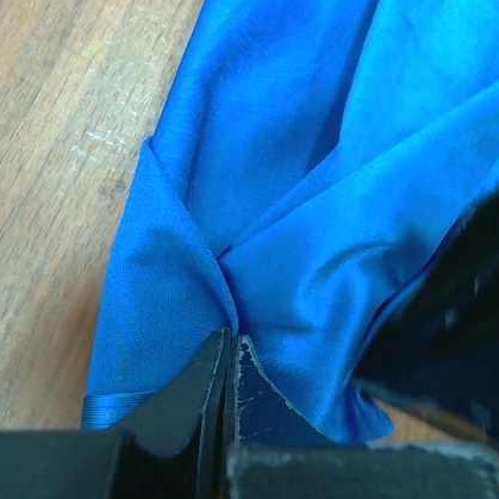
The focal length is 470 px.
Straight-line range from the fingertips to the bright blue satin cloth napkin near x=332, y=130: eight centimetres.
